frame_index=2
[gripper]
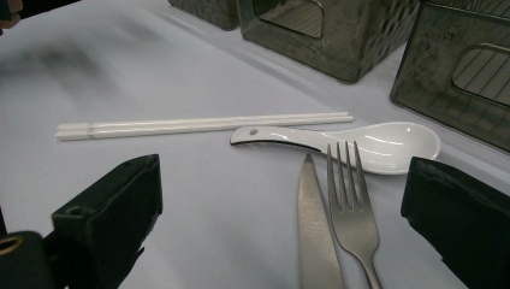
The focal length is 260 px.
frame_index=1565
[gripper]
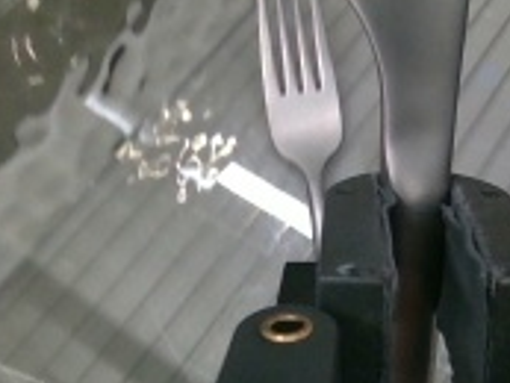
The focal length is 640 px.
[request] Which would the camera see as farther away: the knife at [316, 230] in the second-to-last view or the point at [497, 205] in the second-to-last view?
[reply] knife at [316, 230] in the second-to-last view
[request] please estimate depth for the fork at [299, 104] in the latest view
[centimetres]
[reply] 20.7
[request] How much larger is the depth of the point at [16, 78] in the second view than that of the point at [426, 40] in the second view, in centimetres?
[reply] 7.8
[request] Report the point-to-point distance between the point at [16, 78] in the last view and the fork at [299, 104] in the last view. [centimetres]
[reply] 8.5
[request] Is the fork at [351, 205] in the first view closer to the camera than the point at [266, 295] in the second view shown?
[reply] yes
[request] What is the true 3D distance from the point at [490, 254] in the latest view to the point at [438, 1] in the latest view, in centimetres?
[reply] 3.4
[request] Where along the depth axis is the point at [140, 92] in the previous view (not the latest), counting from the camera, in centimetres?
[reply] 25.9
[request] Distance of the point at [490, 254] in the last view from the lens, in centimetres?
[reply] 7.3
